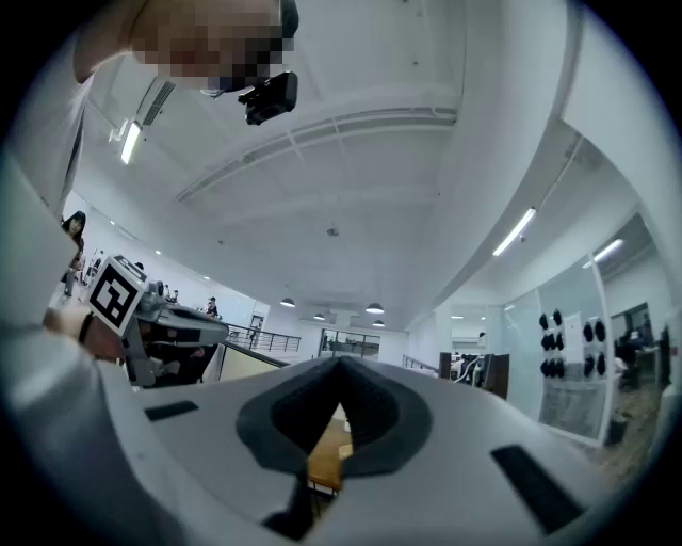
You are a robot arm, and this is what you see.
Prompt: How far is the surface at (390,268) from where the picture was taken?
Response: 436 centimeters

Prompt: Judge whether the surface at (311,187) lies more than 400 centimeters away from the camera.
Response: nope

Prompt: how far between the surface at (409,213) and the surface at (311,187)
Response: 181 centimeters

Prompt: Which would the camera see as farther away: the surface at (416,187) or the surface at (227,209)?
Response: the surface at (227,209)

